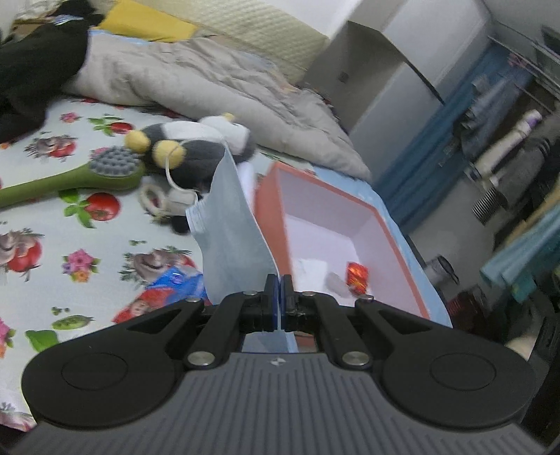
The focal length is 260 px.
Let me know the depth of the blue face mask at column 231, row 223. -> 175 mm.
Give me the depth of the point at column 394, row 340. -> 62 mm.
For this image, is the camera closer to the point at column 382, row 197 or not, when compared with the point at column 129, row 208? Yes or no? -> No.
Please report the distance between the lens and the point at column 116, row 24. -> 993 mm.
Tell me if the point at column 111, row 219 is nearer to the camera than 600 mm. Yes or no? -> Yes.
